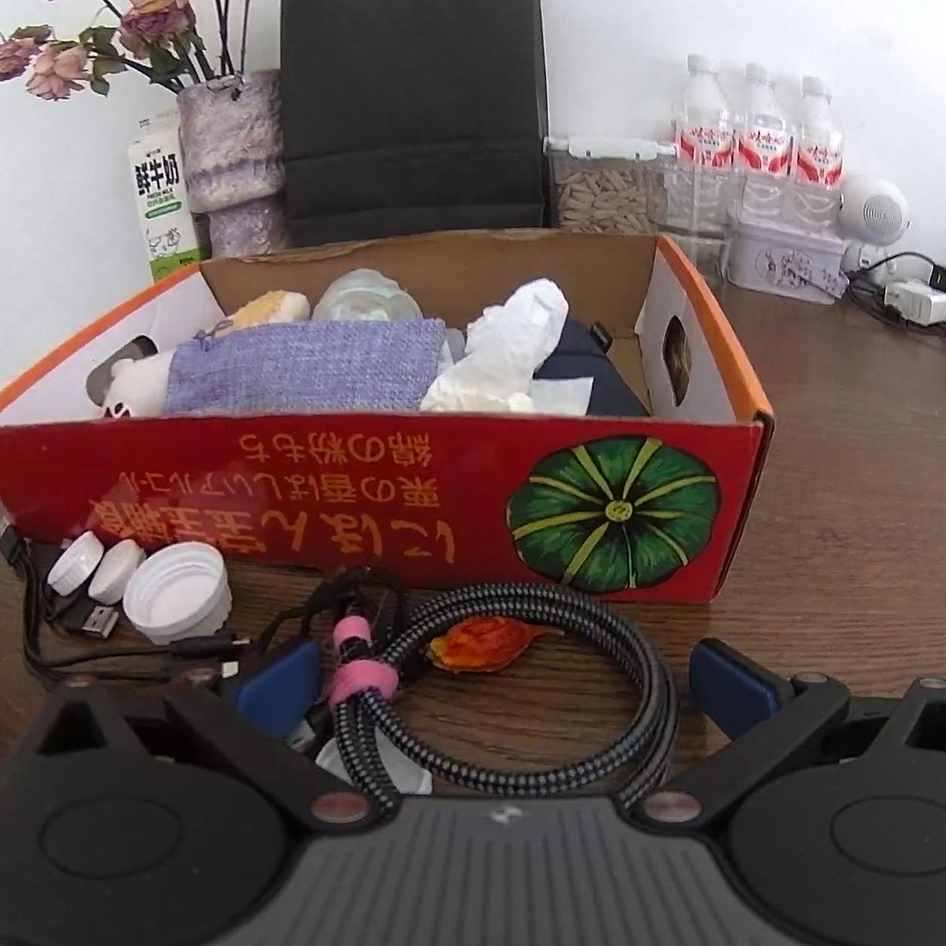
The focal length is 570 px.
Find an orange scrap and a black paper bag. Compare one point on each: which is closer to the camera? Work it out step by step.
Orange scrap: at (479, 643), depth ≈ 15.8 cm
Black paper bag: at (411, 96), depth ≈ 40.8 cm
Comparison: 15.8 < 40.8
Answer: orange scrap
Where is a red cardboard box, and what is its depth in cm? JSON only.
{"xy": [370, 493], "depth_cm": 16.1}
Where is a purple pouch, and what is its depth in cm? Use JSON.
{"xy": [302, 366], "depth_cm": 21.2}
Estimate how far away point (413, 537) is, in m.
0.172
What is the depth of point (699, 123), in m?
0.434
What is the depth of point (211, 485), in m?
0.167
